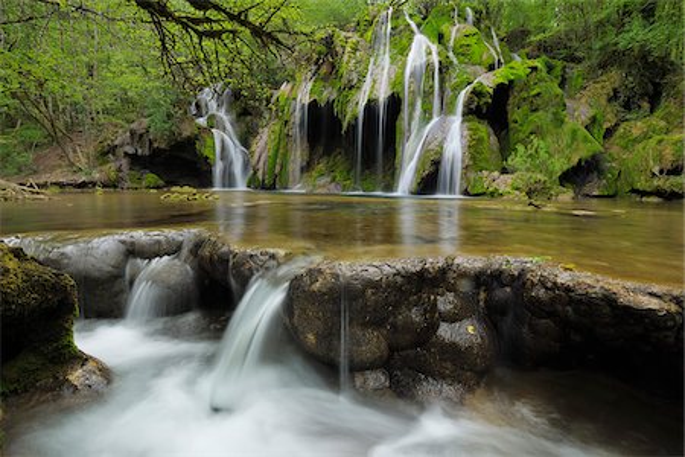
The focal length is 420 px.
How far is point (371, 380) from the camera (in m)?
3.146
